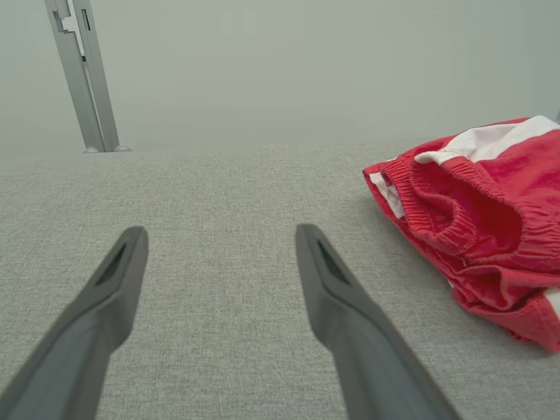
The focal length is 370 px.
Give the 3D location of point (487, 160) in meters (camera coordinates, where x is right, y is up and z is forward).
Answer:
(0.132, 0.032, 0.267)

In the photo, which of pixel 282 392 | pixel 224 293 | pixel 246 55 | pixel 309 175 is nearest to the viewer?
pixel 282 392

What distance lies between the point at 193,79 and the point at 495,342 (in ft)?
2.085

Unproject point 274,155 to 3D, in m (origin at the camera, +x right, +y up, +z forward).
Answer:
(-0.008, 0.061, 0.423)

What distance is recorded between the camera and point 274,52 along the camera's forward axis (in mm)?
700

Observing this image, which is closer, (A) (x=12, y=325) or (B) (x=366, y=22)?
(A) (x=12, y=325)

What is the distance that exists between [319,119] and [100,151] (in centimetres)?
46.7

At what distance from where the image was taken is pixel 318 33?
0.698 meters

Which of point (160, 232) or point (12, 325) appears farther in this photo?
point (160, 232)

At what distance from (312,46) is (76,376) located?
2.417ft

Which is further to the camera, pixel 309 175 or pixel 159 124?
pixel 159 124

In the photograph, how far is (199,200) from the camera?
1.055ft

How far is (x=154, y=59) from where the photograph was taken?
658 mm

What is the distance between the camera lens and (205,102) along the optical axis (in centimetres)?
72.2

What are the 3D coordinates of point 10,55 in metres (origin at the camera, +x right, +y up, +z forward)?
(-0.499, 0.290, 0.598)

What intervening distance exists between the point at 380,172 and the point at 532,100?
74.8 cm

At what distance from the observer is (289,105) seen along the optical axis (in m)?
0.762

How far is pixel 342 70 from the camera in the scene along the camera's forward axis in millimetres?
745

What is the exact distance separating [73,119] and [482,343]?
74.6cm

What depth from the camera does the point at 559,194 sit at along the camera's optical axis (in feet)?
0.863

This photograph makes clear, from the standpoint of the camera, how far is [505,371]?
8.45 inches

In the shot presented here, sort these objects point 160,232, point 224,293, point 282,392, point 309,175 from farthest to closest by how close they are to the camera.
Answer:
point 309,175, point 160,232, point 224,293, point 282,392

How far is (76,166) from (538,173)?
16.16 inches
